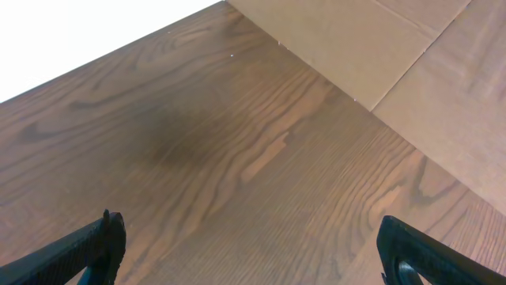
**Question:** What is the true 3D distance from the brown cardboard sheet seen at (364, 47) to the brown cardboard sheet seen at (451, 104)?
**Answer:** 15.5 centimetres.

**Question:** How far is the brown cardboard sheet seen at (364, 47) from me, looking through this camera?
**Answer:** 42.0 centimetres.

